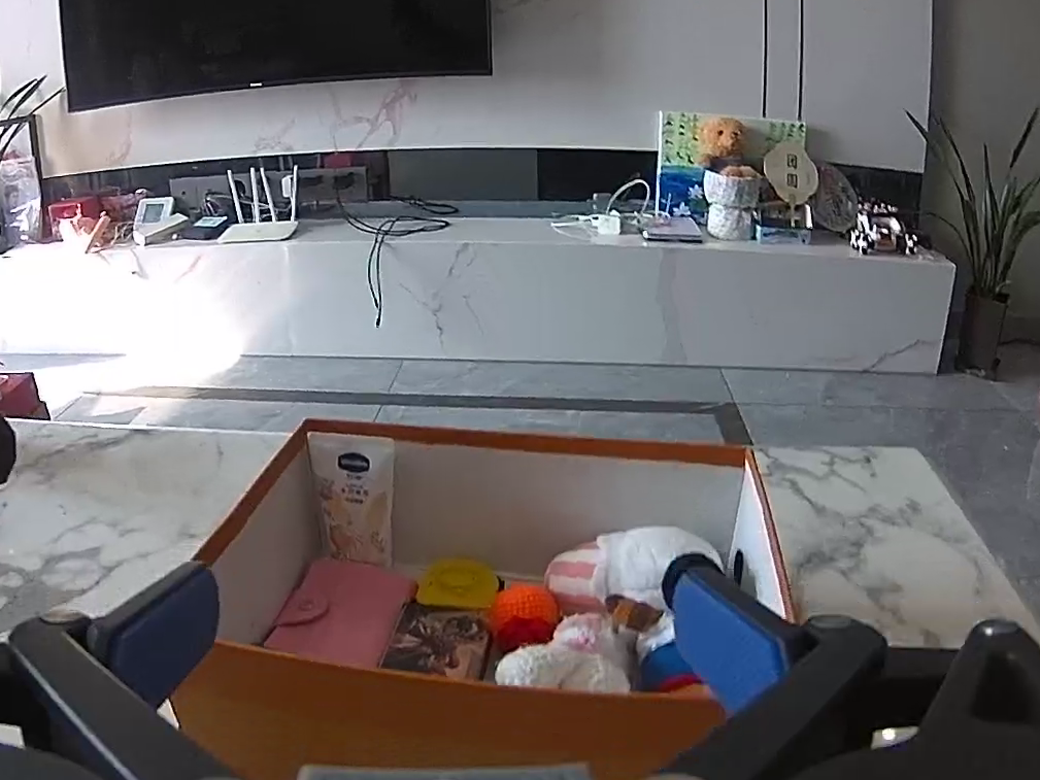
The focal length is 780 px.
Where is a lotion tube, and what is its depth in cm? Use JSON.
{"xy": [351, 500], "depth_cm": 50.0}
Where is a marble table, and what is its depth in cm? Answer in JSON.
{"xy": [92, 510], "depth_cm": 62.1}
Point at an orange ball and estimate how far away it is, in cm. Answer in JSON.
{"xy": [527, 606], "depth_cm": 43.5}
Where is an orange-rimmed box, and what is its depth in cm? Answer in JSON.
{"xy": [422, 711], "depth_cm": 30.3}
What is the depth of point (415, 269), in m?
1.835
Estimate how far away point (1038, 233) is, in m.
1.769
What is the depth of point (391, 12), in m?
1.712
